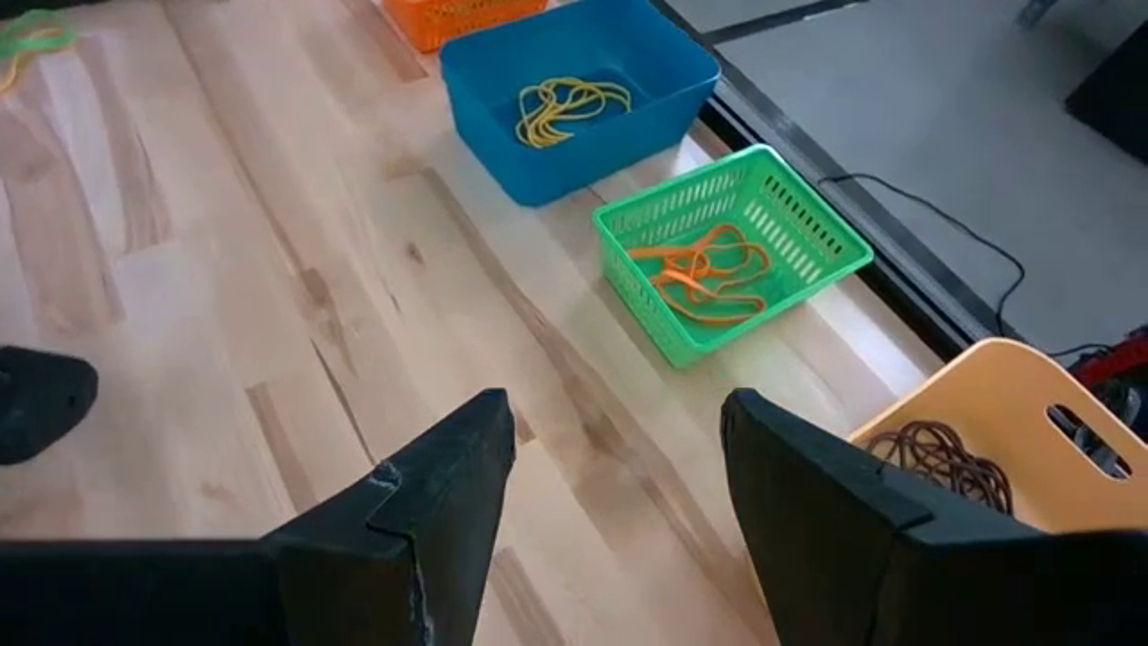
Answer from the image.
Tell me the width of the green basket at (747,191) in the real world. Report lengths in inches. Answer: 6.0 inches
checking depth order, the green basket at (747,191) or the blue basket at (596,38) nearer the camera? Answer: the green basket
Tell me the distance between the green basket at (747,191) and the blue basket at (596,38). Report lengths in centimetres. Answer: 19.4 centimetres
